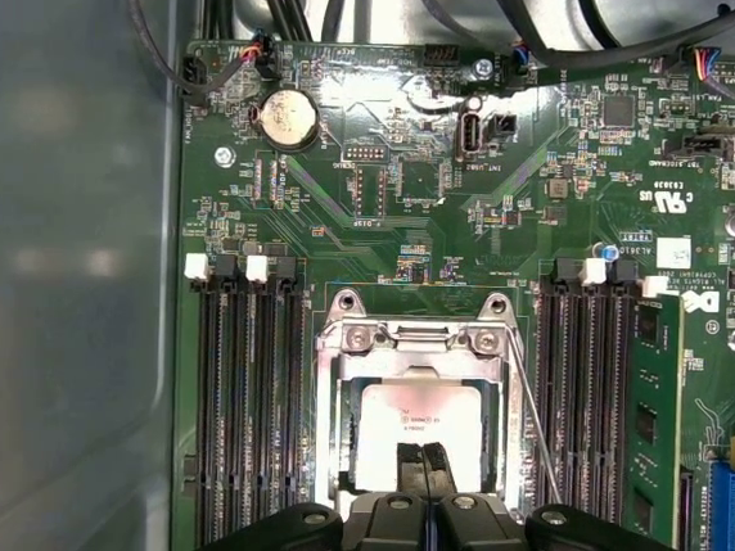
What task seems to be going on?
Installing or removing a processor

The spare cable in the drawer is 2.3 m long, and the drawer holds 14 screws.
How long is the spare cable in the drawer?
The spare cable is 2.3 m long.

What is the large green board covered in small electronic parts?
It is a computer motherboard.

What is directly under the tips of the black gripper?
The silver processor in its metal socket frame is under the gripper tips.

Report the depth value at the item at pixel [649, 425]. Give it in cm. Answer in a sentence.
The camera is separated from the item at pixel [649, 425] by 17.0 cm.

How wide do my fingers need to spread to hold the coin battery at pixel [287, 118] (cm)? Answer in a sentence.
The breadth of the coin battery at pixel [287, 118] is about 2.2 cm.

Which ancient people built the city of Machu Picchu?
The Inca built Machu Picchu.

